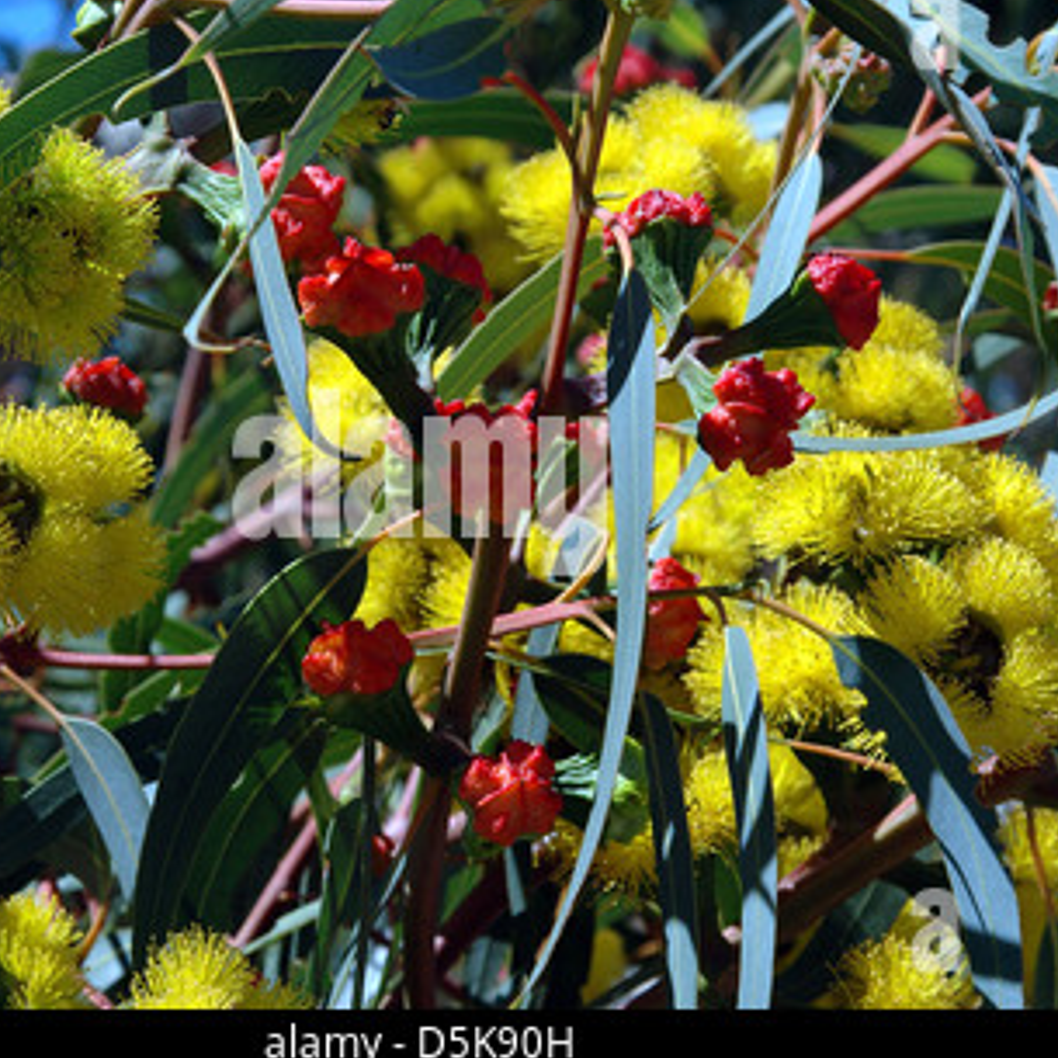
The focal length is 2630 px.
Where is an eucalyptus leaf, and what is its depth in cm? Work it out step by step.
Pixel: (945, 806)
Endpoints: (872, 640), (1021, 1004)
Size in the image = √((1021 - 872)² + (1004 - 640)²) = 393 px
Physical size ≈ 8.6 cm
Distance = focal length · physical size / size in the image = 2630 · 8.6 / 393 = 57.6 cm
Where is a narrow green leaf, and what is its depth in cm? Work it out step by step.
Pixel: (629, 556)
Endpoints: (532, 986), (643, 286)
Size in the image = √((643 - 532)² + (986 - 286)²) = 709 px
Physical size ≈ 14.8 cm
Distance = focal length · physical size / size in the image = 2630 · 14.8 / 709 = 54.9 cm
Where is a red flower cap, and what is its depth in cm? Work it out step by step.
Pixel: (490, 459)
Endpoints: (483, 404), (497, 525)
Size in the image = √((497 - 483)² + (525 - 404)²) = 122 px
Physical size ≈ 2.7 cm
Distance = focal length · physical size / size in the image = 2630 · 2.7 / 122 = 58.2 cm
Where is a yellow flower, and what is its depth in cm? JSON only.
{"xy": [29, 515], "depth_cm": 59.1}
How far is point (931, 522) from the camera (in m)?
0.624
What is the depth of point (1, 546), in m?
0.574
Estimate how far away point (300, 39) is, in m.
0.586
